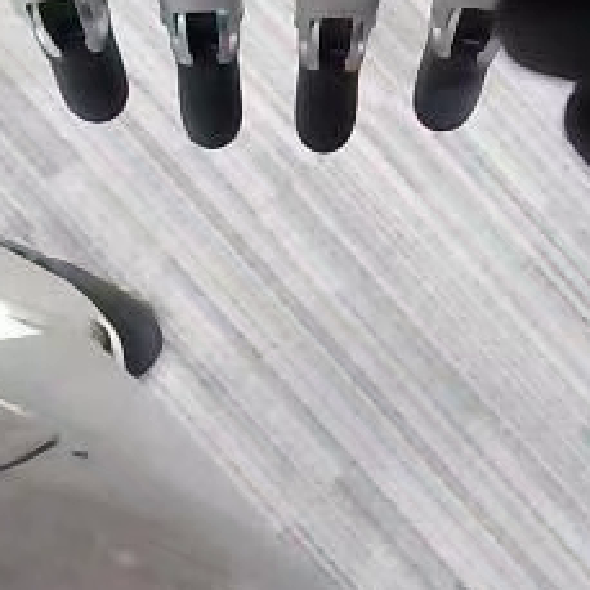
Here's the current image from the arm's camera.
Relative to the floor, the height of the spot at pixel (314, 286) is 0.0 centimetres.
